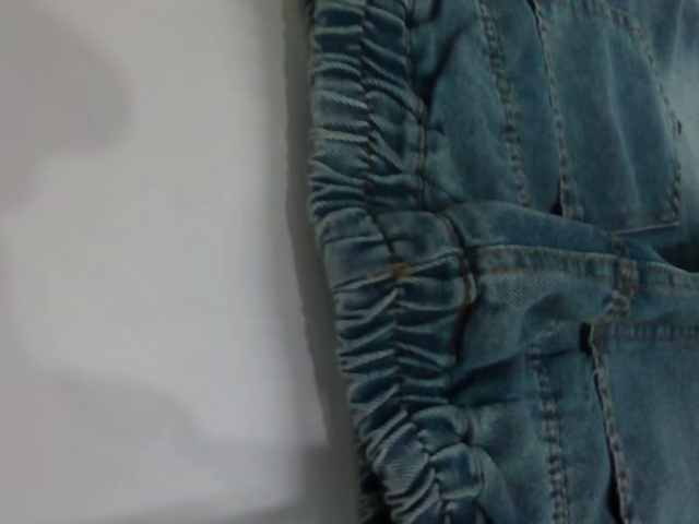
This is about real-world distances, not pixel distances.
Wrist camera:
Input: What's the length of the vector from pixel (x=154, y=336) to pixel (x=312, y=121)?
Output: ~87 mm
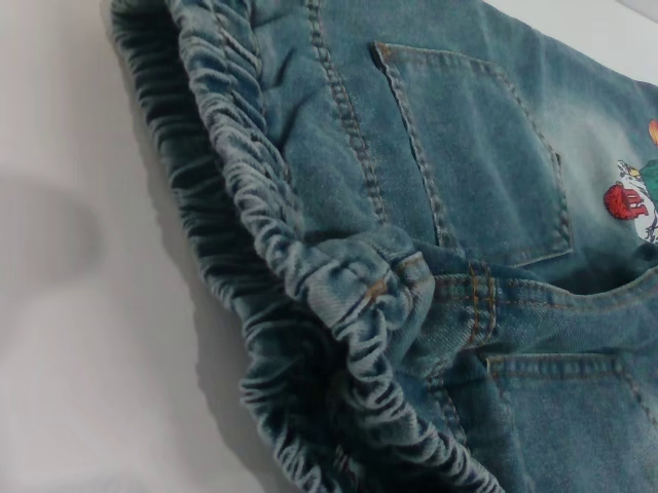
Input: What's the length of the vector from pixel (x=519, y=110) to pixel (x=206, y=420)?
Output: ~263 mm
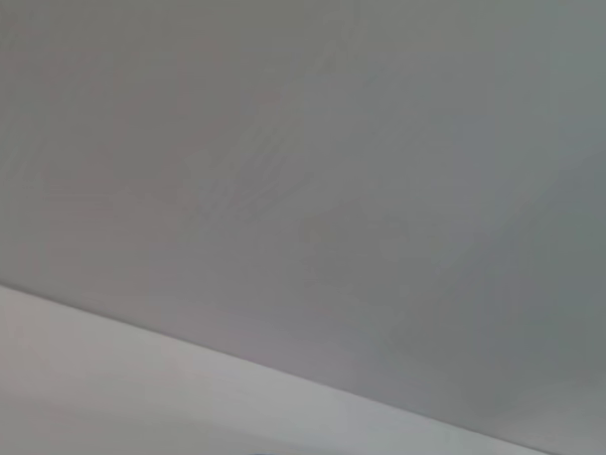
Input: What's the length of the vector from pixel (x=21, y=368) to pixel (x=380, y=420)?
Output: ~292 mm
